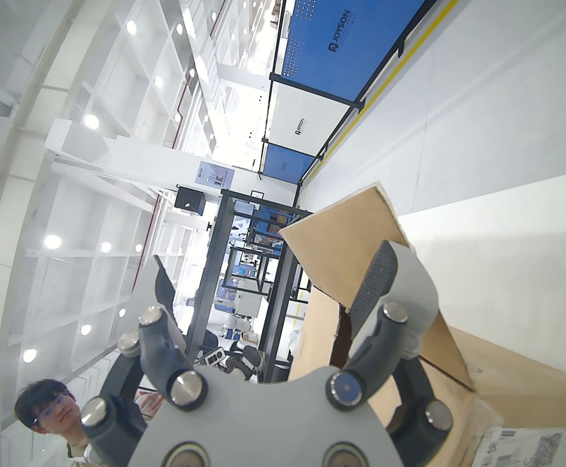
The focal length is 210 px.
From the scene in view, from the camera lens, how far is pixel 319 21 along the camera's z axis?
1.72 metres

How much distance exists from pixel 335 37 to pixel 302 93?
0.69 metres

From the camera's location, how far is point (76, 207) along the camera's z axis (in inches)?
129.34

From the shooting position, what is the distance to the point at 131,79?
11.522 feet

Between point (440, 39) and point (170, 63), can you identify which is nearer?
point (440, 39)

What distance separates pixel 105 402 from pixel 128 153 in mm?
4417

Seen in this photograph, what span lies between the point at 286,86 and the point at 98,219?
12.521 feet

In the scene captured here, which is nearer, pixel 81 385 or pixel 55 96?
pixel 55 96

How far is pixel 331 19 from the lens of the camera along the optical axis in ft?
5.50

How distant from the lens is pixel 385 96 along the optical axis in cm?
198.0

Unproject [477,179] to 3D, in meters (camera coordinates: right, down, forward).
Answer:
(0.918, -0.249, 0.912)

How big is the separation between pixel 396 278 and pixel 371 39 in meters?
2.57

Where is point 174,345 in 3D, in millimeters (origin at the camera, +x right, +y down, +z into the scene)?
(-35, 38, 72)

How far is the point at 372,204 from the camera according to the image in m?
0.11

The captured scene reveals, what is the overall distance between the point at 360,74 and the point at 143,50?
371.2 cm

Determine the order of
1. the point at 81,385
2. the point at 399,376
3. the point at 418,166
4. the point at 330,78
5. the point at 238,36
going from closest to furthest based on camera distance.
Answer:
the point at 399,376 < the point at 418,166 < the point at 330,78 < the point at 81,385 < the point at 238,36

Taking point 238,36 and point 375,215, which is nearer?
point 375,215

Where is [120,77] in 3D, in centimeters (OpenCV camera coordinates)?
(-258.3, -260.5, 329.9)

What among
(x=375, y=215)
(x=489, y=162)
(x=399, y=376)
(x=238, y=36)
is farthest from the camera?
(x=238, y=36)

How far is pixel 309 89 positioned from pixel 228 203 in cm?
222.2

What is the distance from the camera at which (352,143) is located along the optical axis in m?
2.52

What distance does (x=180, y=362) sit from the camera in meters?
0.07

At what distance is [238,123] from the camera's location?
4943mm
